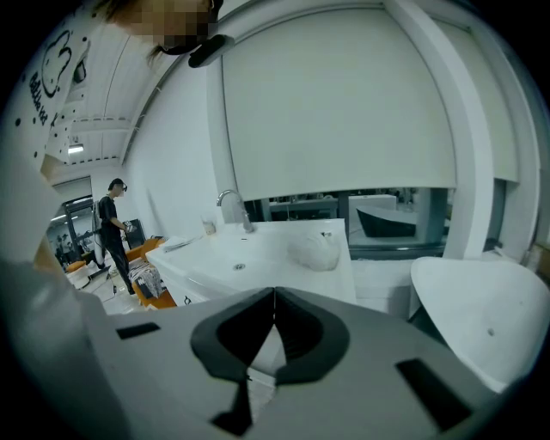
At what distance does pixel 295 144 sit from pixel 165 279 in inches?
43.45

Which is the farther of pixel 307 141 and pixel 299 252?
pixel 307 141

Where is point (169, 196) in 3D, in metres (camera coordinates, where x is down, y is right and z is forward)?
(-0.257, -1.130, 1.135)

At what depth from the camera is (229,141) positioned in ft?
2.888

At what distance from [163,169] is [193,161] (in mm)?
628

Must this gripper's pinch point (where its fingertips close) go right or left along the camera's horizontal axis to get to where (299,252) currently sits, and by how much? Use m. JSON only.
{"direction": "right", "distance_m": 0.076}

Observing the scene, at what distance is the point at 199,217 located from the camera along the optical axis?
38.57 inches

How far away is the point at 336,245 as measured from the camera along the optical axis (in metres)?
0.369

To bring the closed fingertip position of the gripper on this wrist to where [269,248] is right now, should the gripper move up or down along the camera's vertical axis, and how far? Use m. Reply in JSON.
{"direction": "down", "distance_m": 0.080}

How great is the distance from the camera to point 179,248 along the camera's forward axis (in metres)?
0.653

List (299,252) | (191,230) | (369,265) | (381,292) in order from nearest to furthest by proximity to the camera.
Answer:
(299,252) < (381,292) < (369,265) < (191,230)

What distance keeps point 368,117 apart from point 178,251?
1.302 metres

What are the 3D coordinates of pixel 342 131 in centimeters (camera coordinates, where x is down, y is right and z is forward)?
(-49.0, 36.1, 58.1)

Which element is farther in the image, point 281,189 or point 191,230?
point 191,230

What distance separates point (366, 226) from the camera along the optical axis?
122.9 cm

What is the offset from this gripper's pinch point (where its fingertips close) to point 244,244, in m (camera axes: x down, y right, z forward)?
(0.073, -0.161, 0.560)

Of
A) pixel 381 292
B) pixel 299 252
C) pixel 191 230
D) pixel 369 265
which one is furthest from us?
pixel 191 230

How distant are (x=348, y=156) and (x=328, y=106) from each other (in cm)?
31.5

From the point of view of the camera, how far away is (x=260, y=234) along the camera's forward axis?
0.689 metres

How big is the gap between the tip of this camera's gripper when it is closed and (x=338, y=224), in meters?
0.536

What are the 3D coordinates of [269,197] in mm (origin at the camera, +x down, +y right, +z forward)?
(-160, -48, 875)

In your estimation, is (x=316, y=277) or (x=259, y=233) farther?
(x=259, y=233)

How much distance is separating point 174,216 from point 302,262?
1456 mm

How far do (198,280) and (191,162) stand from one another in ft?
3.134

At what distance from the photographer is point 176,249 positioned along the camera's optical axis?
643mm

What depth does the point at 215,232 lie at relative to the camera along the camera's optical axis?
86.2 centimetres

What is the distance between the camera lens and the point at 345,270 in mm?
291
